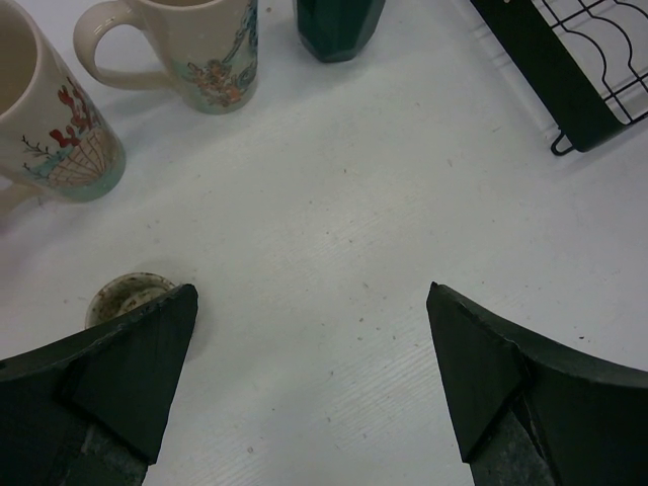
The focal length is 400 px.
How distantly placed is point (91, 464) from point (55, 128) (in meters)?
0.221

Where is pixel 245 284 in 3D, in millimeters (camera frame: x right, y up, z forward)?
(-71, -32, 331)

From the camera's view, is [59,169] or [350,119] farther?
[350,119]

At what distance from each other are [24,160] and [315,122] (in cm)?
22.3

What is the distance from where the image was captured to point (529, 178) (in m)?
0.376

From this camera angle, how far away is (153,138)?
347 millimetres

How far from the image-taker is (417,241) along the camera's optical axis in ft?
1.159

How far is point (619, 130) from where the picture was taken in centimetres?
32.1

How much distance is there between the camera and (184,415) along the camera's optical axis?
307 millimetres

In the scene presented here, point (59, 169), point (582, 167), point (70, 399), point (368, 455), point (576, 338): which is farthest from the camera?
point (582, 167)

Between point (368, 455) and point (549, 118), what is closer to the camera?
point (368, 455)

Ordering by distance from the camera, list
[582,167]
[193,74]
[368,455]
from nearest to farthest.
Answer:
[193,74] → [368,455] → [582,167]

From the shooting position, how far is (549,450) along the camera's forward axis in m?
0.072

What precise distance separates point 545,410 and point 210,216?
0.307 meters

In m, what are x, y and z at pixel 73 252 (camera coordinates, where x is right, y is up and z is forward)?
(-0.212, -0.005, 0.322)

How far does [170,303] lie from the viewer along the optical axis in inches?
5.07

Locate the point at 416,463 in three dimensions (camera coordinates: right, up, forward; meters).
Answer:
(0.070, -0.176, 0.317)

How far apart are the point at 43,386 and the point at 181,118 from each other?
32.5cm

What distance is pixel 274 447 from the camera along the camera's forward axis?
1.015 ft

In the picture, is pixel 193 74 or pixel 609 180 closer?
pixel 193 74

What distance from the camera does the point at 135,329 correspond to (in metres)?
0.106

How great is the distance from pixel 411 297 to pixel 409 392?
79 mm

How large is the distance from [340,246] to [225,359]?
0.134m
